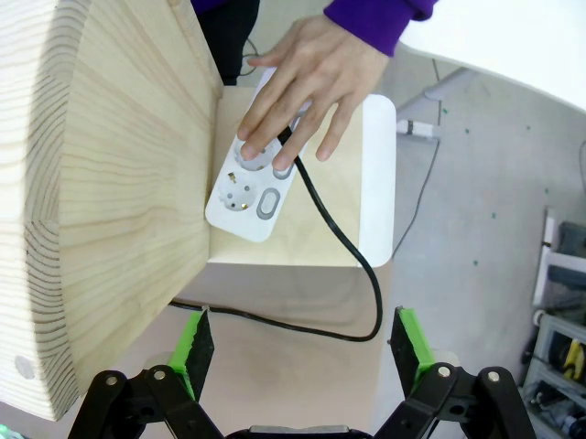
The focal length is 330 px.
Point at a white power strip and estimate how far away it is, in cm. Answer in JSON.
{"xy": [249, 192], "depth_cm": 31.7}
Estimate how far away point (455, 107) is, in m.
1.319
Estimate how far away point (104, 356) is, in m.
0.114
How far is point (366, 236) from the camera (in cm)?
36.7
